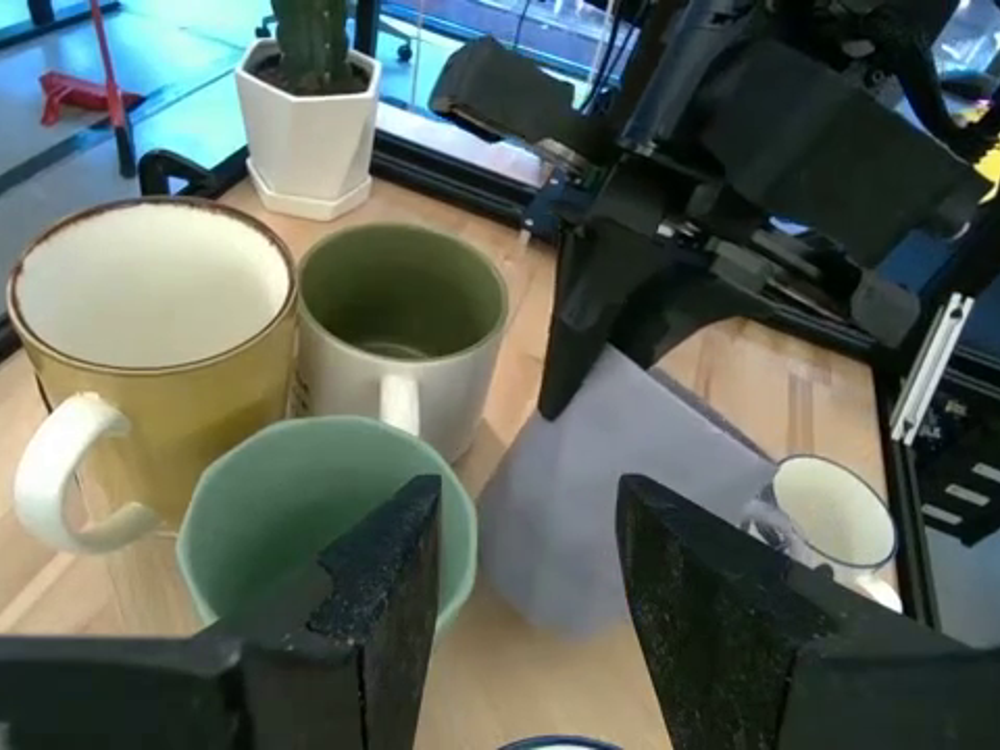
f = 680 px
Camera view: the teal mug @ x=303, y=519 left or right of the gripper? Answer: left
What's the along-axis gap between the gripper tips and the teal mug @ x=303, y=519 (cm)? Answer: 13.0 centimetres
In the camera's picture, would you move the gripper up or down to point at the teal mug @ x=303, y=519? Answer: down
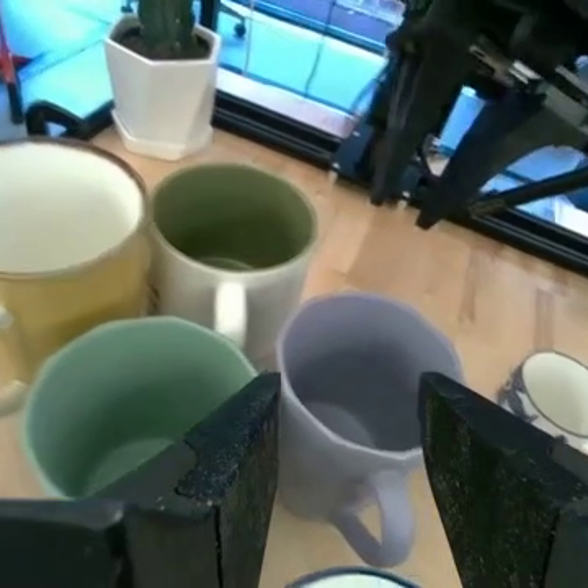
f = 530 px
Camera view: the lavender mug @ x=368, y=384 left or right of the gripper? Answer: right
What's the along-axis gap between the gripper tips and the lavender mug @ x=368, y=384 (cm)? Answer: 17.1 centimetres
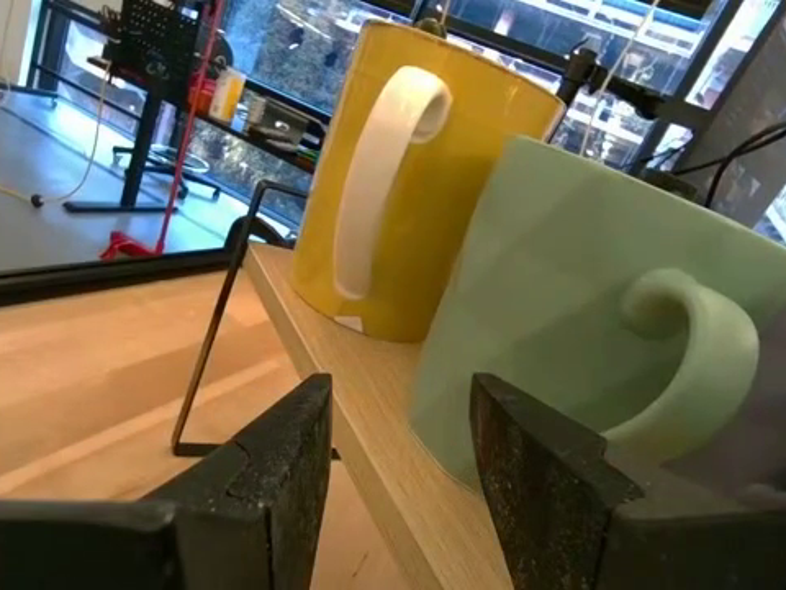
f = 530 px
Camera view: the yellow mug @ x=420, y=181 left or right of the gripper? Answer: right
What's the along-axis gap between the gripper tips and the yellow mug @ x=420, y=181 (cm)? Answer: 10.9 centimetres
